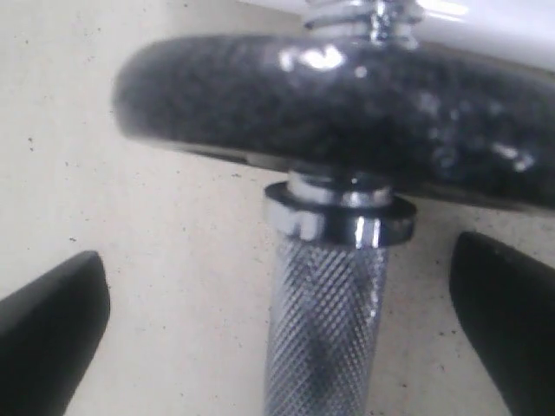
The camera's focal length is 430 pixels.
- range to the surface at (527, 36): 91mm
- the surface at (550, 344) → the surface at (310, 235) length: 46mm
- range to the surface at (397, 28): 80mm
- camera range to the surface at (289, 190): 89mm
